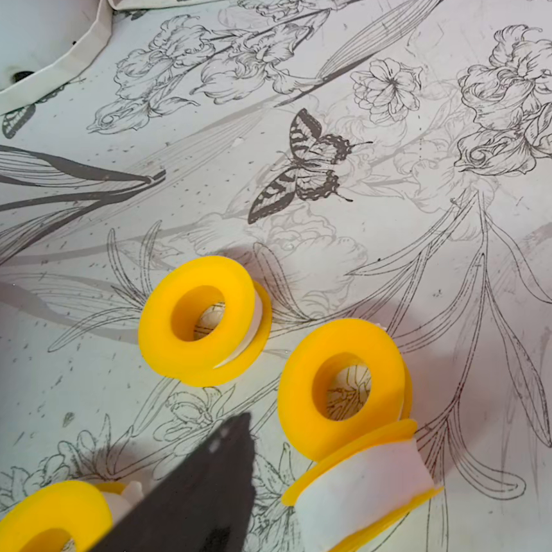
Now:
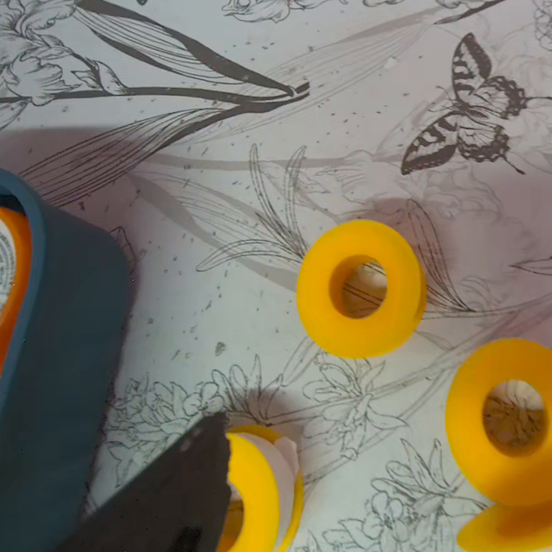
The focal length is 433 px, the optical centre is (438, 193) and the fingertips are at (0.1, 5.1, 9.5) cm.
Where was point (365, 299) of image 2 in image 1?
[211, 330]
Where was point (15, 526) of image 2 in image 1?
out of view
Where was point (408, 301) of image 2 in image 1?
[248, 314]
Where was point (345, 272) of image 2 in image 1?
[192, 312]
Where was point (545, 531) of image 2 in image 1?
[346, 448]
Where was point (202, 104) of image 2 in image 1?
[63, 206]
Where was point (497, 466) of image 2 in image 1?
[325, 432]
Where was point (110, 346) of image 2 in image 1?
out of view
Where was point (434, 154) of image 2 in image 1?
[276, 202]
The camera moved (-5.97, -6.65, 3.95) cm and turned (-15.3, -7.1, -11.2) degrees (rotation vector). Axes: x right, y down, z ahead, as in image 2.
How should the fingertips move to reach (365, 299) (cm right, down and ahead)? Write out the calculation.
Same point in image 1: (211, 330)
Lens distortion: small
With the camera's turn undone = (211, 330) rotated by (15.3, 7.1, 11.2) degrees = (272, 170)
Shift in y = 170 - 299 = -129 px
Pixels from centre = 170 - 193 = -23 px
Depth = (focal length · move down - pixels from centre · move ahead) / shift = (433 · (-6.65) - (-23) · 3.95) / (-129) = (-2879.45 - (-90.85)) / (-129) = -2788.6 / (-129) = 21.6 cm
Right of the camera ≈ -3.7 cm
Down from the camera ≈ 4.9 cm
Offset = (right, down, depth) - fingertips = (-3.7, 4.9, 21.6) - (0.1, 5.1, 9.5) = (-3.8, -0.2, 12.1) cm
Between the fingers? no
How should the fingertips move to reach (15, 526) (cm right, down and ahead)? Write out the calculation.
Same point in image 1: out of view, so can't triangulate
Depth ≈ 16.8 cm
Right of the camera ≈ -16.4 cm
Down from the camera ≈ 12.1 cm
Offset = (right, down, depth) - fingertips = (-16.4, 12.1, 16.8) - (0.1, 5.1, 9.5) = (-16.5, 7.0, 7.3) cm
Between the fingers? no
